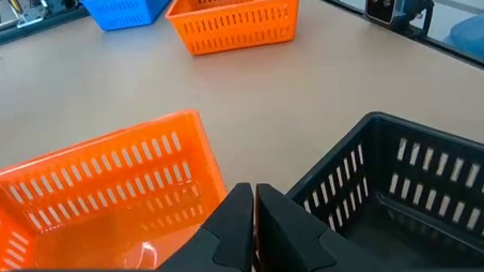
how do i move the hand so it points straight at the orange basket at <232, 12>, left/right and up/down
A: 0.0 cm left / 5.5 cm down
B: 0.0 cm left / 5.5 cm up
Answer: B
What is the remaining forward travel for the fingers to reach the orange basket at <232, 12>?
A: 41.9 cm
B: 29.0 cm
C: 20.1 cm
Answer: B
